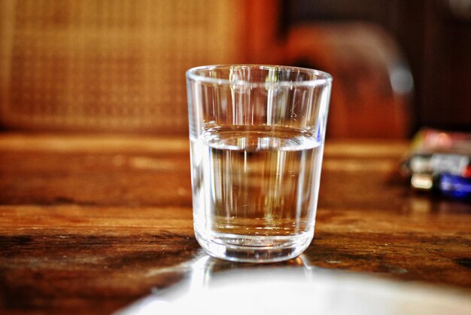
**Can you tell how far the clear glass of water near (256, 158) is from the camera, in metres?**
Its depth is about 0.450 m.

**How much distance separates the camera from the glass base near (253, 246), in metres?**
It's 0.455 m away.

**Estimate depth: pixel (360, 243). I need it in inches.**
Looks like 19.5 in.

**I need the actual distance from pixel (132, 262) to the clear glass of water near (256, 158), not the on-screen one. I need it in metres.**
It's about 0.084 m.

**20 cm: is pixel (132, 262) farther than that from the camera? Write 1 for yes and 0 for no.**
1

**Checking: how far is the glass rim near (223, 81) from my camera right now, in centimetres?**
It's roughly 44.7 cm from the lens.

